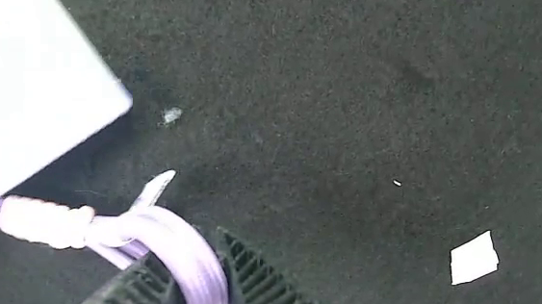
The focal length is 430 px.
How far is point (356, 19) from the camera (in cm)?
18.1
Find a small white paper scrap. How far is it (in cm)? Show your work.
Position in the image: (472, 259)
Edge pixels: (450, 269), (494, 249)
Size in pixels = √((494 − 450)² + (269 − 249)²) = 48 px
Real size ≈ 2.4 cm
Depth = focal length × real size ÷ size in pixels = 430 × 2.4 ÷ 48 = 21.5 cm
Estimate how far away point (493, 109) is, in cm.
19.7
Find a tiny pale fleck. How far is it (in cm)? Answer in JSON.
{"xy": [170, 114], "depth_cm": 18.3}
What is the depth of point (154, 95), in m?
0.181
